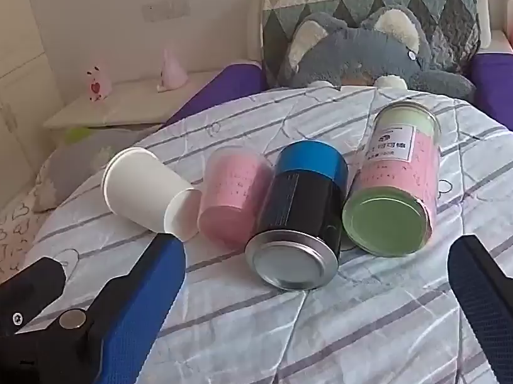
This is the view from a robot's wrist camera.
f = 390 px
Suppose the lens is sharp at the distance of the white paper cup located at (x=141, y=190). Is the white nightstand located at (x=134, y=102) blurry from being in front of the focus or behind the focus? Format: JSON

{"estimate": "behind the focus"}

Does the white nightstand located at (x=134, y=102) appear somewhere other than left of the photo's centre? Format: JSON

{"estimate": "no"}

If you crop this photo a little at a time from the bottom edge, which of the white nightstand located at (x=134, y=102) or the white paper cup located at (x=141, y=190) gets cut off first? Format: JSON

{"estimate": "the white paper cup"}

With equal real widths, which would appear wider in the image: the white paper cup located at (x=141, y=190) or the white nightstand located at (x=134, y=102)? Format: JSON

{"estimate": "the white paper cup"}

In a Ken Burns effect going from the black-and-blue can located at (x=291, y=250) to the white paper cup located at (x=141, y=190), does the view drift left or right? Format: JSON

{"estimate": "left"}

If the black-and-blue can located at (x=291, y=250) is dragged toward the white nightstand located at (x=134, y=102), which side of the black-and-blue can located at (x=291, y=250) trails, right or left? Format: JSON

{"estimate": "right"}

